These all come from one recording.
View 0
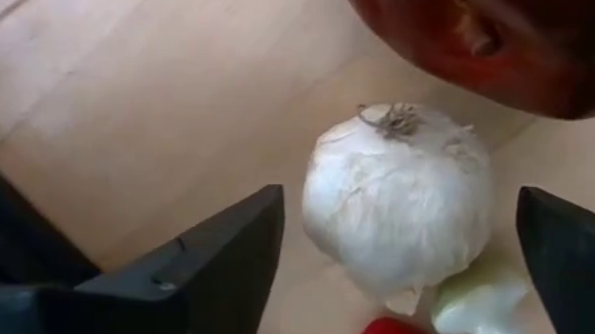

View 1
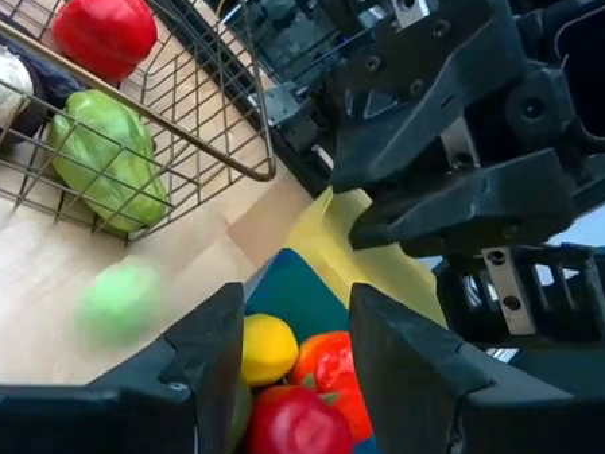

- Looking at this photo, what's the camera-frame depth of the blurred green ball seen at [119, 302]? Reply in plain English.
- The camera is separated from the blurred green ball seen at [119, 302] by 28.6 cm.
